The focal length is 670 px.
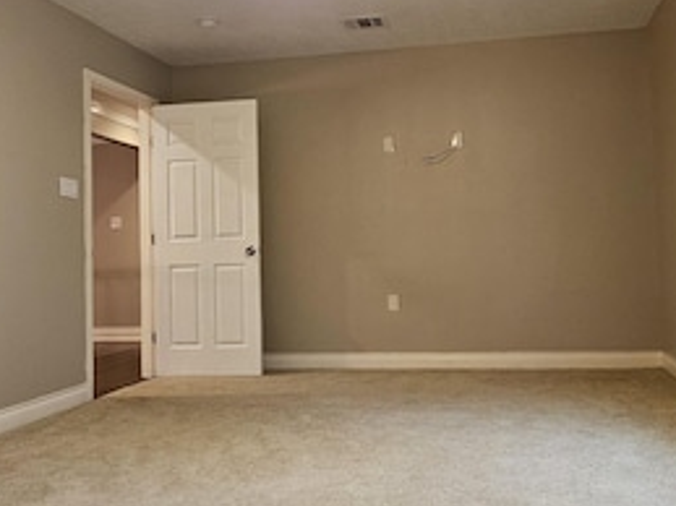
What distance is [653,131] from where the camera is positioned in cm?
434

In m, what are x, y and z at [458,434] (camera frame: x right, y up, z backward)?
(0.54, -0.80, -2.96)

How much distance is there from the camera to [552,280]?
4541 mm

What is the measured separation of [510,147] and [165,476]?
315cm

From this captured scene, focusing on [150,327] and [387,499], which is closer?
[387,499]

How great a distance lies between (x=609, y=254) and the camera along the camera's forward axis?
446 cm

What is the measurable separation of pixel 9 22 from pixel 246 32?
4.69 ft

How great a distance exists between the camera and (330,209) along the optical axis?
488cm

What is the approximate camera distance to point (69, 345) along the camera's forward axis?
12.9 ft

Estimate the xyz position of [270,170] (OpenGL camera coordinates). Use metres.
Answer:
(-0.48, 0.62, -4.99)

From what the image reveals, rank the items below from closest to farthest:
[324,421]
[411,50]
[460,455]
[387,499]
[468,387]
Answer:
[387,499]
[460,455]
[324,421]
[468,387]
[411,50]

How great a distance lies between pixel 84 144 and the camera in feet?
13.4

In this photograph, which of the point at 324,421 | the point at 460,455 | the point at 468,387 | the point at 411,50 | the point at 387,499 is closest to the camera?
the point at 387,499

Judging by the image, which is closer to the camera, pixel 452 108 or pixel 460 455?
pixel 460 455

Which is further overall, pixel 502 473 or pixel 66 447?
pixel 66 447

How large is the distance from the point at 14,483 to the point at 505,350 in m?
3.11

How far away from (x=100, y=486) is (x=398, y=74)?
335 cm

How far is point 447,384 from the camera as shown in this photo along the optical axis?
407cm

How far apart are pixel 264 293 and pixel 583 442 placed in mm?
2787

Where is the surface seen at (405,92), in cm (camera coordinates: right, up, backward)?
(50, 116, -473)

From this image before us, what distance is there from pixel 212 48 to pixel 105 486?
126 inches

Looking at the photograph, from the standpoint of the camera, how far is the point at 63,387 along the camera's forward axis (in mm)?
3883

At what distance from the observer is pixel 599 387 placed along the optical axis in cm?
381
